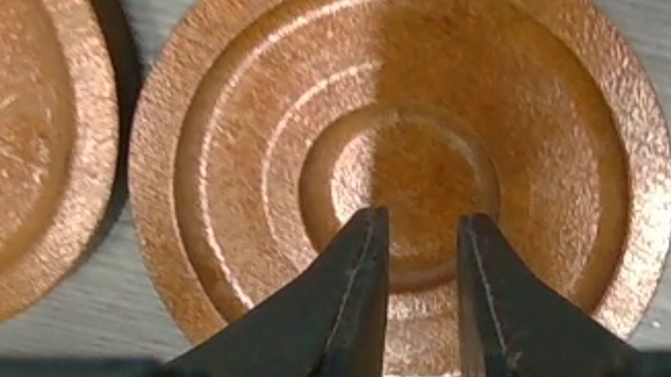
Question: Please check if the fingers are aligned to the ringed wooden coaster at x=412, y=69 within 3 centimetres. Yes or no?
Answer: Yes.

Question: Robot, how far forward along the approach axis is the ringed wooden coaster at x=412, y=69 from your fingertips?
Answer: About 2.8 centimetres.

